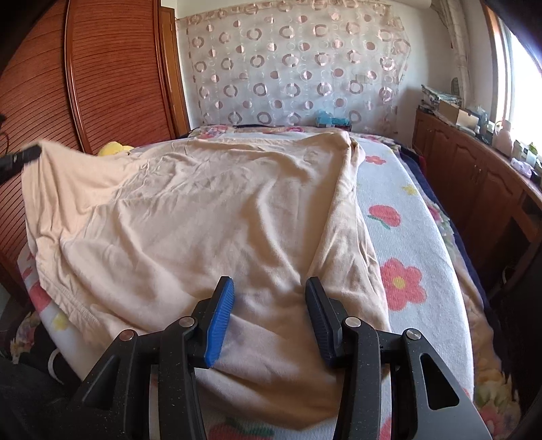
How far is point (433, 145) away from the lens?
125.5 centimetres

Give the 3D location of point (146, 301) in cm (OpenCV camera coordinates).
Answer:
(-8.0, 5.2, 11.0)

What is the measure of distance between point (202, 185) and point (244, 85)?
2126mm

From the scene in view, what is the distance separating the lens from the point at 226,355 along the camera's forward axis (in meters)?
0.09

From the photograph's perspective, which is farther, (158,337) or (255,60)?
(255,60)

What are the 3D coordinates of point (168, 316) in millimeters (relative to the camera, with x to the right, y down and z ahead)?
(-60, 56, 103)

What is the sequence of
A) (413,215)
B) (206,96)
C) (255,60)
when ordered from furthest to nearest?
(206,96) → (255,60) → (413,215)

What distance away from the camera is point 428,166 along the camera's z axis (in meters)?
1.36

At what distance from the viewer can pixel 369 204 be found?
0.18 metres

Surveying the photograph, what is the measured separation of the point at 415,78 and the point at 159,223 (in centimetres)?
231.4

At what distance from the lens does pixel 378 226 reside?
0.16 meters

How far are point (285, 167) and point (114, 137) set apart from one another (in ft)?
3.72

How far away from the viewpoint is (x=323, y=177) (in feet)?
0.64

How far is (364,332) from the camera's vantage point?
67 millimetres

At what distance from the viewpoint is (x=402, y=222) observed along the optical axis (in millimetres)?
164

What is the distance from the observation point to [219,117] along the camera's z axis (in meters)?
2.12

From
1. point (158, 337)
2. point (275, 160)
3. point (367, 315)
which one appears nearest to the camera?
point (158, 337)

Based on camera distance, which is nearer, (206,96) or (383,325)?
(383,325)

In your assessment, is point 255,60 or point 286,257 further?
point 255,60

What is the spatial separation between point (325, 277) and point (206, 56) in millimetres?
2449

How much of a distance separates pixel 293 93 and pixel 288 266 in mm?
2122

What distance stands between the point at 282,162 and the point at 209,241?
11.9 centimetres

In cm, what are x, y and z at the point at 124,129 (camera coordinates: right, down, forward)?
(-81.9, -52.4, 89.4)
